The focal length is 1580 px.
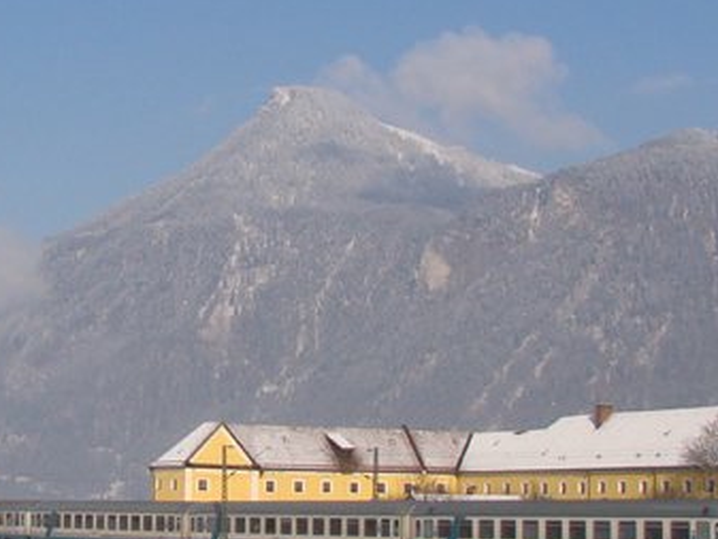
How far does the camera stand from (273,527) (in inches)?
2551

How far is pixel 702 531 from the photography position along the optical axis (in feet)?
159

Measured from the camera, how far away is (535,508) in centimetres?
5355

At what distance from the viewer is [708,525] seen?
4820 centimetres

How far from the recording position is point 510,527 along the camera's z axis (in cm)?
5416

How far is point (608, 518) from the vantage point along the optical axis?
168ft

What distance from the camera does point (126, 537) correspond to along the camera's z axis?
73677 mm
